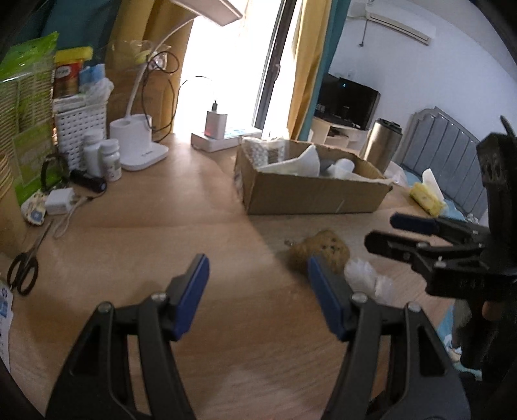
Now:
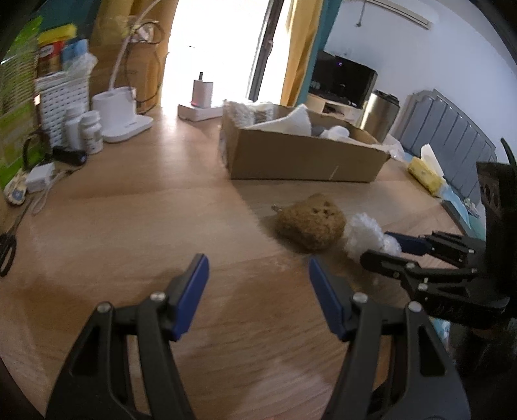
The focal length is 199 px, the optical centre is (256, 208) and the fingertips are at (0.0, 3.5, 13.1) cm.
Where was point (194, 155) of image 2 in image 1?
[210, 188]
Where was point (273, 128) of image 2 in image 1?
[286, 168]
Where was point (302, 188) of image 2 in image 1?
[312, 223]
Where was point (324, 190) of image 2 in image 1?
[330, 223]
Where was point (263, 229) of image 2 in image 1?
[277, 263]
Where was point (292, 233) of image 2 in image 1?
[303, 266]
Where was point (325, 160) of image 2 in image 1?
[332, 196]
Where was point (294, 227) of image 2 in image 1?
[305, 261]
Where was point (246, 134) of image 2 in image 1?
[263, 177]
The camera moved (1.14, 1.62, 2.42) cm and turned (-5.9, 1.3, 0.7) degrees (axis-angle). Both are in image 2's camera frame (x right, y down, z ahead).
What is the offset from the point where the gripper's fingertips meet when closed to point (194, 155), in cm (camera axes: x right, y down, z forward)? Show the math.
Same point in image 1: (210, 188)
Lens distortion: too large to triangulate
Estimated depth: about 25.5 cm
Right of the camera: about -8.5 cm
Down from the camera: about -7.3 cm
From the fingertips = (right, down, depth) - fingertips = (-8.5, -7.3, 25.5) - (0.0, 3.5, 13.1) = (-8.5, -10.8, 12.4) cm
Is that point where the fingertips would close? no
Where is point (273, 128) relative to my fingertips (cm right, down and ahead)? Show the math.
Same point in image 1: (286, 168)
Lens distortion: too large to triangulate
Estimated depth: about 22.1 cm
Right of the camera: about 2.0 cm
Down from the camera: about -9.5 cm
From the fingertips = (right, down, depth) - fingertips = (2.0, -9.5, 22.1) - (0.0, 3.5, 13.1) = (2.0, -13.0, 9.0) cm
Is that point where the fingertips would close? no
